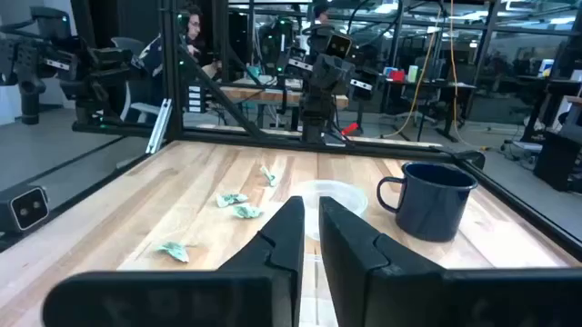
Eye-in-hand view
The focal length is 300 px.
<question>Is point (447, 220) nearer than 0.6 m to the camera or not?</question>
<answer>yes</answer>
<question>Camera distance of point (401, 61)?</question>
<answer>3.946 m</answer>
